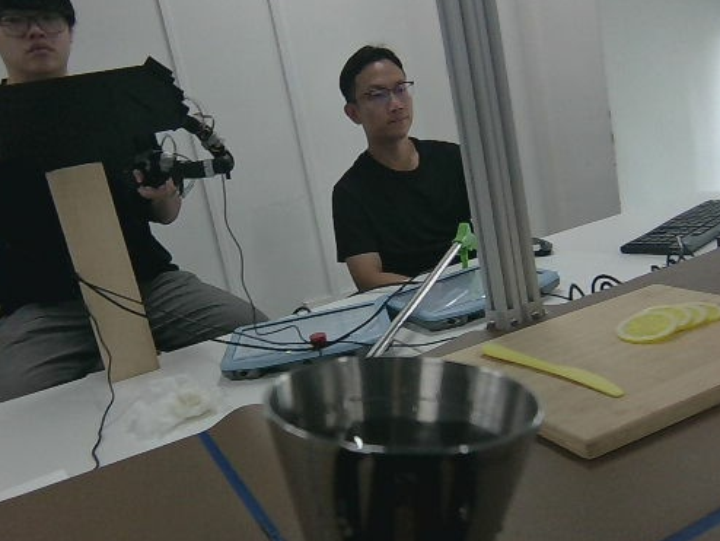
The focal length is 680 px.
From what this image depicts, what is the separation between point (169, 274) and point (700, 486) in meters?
1.354

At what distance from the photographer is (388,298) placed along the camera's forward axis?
130.3 cm

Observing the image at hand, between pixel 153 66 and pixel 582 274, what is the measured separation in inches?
35.45

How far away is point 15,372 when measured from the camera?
4.320 feet

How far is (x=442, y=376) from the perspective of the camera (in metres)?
0.154

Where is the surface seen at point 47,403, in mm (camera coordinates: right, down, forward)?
(-556, 236, 1187)

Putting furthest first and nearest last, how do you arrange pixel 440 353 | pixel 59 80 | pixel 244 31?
pixel 244 31
pixel 59 80
pixel 440 353

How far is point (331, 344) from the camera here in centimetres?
111.1

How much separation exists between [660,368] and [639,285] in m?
0.310

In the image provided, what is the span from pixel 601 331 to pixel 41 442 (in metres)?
0.815

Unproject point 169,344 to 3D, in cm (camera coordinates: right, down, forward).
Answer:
(-43.5, 17.0, 153.6)

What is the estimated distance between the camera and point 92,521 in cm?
55.7

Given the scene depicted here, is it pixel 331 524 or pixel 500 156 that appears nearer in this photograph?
pixel 331 524

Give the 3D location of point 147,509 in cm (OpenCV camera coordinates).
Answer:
(-17.7, 20.0, 56.0)

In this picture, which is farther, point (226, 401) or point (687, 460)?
point (226, 401)

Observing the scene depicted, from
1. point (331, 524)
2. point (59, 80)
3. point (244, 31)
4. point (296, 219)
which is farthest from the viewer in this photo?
point (296, 219)

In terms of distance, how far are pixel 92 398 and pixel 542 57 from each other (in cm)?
225.0

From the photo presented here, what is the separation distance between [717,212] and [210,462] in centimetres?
139.8

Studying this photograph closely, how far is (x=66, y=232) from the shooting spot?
1172 mm

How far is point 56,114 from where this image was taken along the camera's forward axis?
1.137 m

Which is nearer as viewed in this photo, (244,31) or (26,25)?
(26,25)

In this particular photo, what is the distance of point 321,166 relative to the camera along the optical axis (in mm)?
2789

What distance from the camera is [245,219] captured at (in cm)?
265.7
